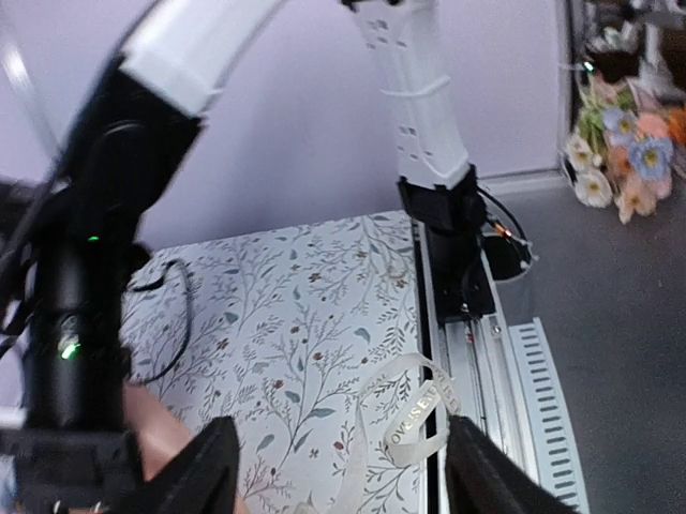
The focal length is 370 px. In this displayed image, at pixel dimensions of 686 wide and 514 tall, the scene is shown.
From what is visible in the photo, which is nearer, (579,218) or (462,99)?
(579,218)

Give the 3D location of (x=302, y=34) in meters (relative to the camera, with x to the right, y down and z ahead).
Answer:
(-0.056, -0.332, 0.488)

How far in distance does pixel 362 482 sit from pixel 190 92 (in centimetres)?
32.5

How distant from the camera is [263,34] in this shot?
1.615 feet

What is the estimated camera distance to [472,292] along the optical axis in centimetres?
41.3

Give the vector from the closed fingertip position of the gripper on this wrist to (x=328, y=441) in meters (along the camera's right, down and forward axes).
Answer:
(-0.011, 0.133, 0.230)

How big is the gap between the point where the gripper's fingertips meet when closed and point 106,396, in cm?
12.3

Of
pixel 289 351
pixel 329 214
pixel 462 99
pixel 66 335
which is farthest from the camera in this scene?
pixel 329 214

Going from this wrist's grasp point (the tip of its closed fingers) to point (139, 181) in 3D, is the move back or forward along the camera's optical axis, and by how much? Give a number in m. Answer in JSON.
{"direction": "forward", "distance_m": 0.051}

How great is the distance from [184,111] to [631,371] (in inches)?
16.97

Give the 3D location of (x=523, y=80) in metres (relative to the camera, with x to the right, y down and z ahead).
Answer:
(0.300, -0.280, 0.500)

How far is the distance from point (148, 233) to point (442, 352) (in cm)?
71.0

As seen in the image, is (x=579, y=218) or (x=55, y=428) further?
(x=579, y=218)

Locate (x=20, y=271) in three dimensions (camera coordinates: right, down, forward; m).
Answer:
(-0.156, 0.009, 0.132)

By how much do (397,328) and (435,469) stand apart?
17.6 cm

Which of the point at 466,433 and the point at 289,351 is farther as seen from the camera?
the point at 289,351

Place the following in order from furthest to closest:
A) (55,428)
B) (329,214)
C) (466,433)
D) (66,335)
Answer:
1. (329,214)
2. (66,335)
3. (55,428)
4. (466,433)

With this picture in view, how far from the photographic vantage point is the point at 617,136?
411 millimetres

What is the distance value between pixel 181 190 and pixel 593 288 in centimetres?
72.8

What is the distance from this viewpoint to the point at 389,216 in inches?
23.63

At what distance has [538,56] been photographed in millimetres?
469

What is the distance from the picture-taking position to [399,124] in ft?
1.070

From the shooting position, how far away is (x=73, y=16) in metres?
0.462

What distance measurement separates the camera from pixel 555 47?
1.485 ft

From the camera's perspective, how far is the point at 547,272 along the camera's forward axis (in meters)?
0.412

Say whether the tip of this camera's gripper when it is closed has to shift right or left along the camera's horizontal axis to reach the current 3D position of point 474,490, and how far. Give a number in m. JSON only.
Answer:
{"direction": "right", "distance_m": 0.032}

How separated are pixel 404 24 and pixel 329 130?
347mm
